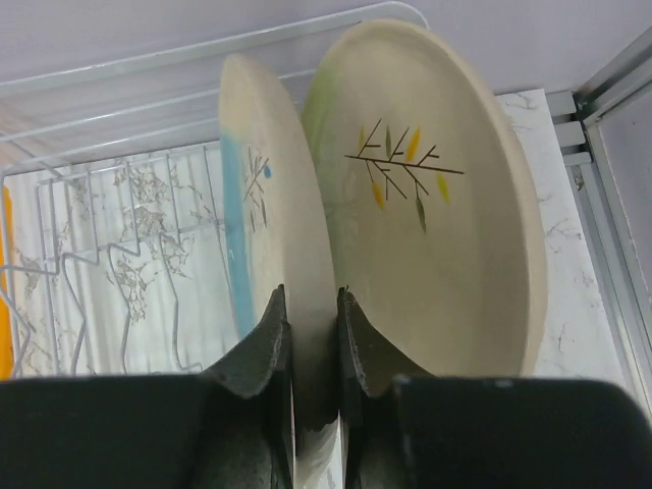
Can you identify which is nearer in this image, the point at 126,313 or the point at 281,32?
the point at 281,32

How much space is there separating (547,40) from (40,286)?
0.425 m

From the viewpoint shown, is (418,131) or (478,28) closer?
(418,131)

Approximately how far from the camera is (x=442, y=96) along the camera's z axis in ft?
0.505

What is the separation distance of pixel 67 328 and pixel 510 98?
412 mm

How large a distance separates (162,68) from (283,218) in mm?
170

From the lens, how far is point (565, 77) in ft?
1.106

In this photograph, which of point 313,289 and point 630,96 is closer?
point 313,289

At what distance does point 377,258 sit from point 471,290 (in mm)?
67

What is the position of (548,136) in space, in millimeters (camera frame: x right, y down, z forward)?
(192, -93, 337)

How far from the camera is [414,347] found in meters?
0.187

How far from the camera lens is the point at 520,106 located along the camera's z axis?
34.1 cm

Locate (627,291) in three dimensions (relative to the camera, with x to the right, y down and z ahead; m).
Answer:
(0.264, 0.040, 0.343)

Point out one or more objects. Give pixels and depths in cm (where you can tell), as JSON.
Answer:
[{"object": "cream sprig plate", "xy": [438, 234], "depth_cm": 16.9}, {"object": "upright blue-and-cream plate", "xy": [270, 194]}]

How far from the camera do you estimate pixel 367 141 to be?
20.5 centimetres

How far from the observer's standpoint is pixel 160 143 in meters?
0.320

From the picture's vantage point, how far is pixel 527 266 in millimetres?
122

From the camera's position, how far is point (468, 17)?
0.786ft
